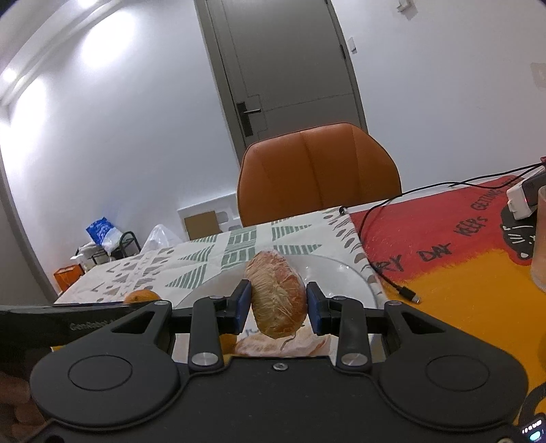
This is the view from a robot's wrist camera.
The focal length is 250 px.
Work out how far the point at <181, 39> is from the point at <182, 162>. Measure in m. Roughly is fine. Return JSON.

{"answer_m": 0.90}

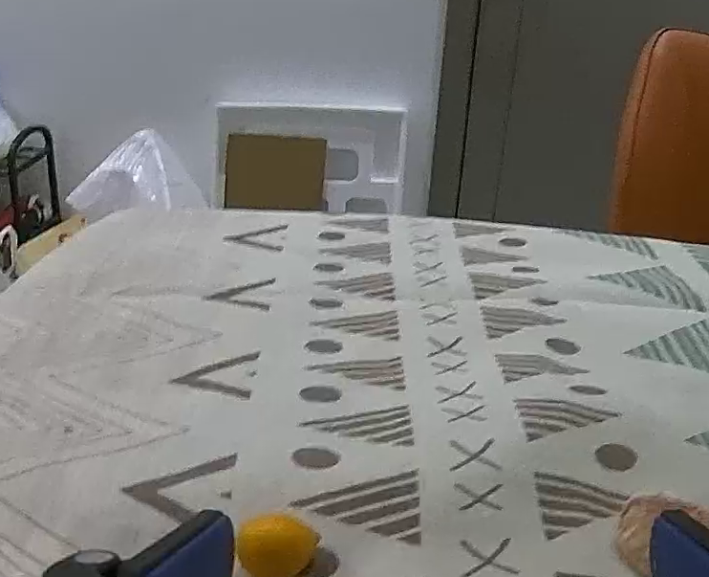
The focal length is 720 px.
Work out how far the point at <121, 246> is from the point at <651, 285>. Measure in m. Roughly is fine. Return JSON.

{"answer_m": 0.36}

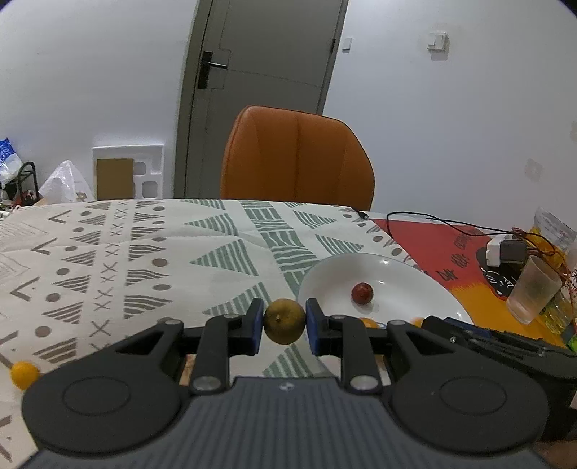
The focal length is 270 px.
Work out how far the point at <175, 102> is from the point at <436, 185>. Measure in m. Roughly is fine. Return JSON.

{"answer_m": 1.39}

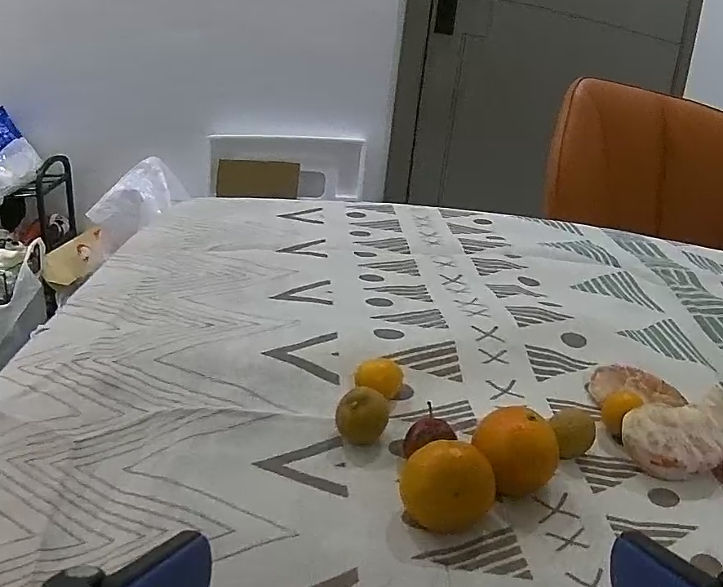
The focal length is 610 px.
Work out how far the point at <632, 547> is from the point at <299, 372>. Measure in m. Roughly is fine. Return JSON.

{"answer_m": 0.24}

